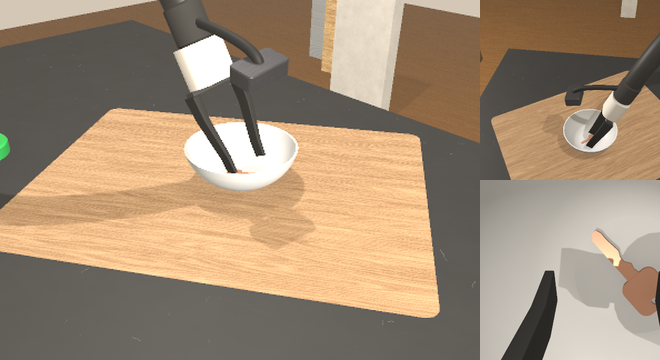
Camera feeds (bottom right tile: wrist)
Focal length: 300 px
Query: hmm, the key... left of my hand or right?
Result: It's right for the key.
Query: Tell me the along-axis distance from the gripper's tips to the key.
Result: Around 0.7 cm forward.
